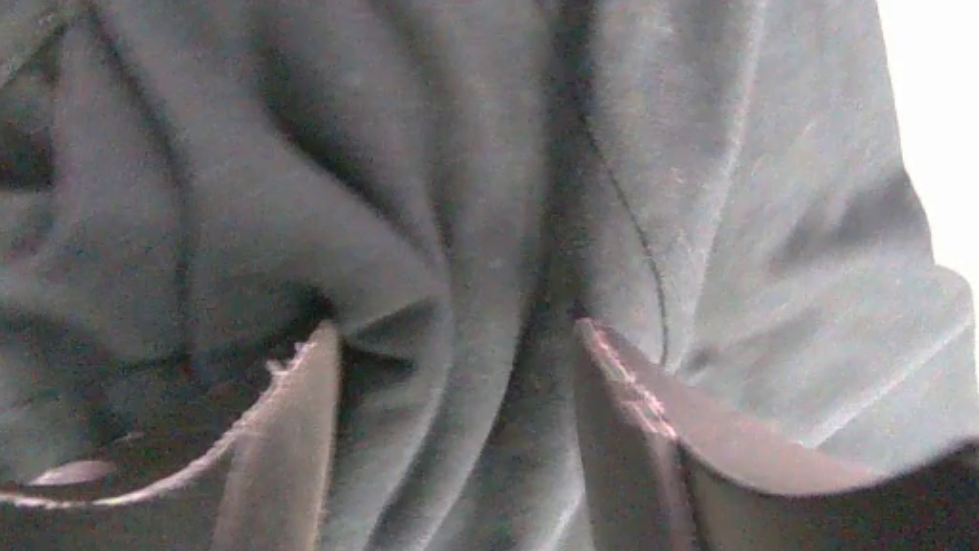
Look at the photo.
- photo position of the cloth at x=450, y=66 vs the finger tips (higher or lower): Higher.
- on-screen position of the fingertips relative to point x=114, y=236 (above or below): Below.
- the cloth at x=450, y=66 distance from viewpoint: 13 cm.
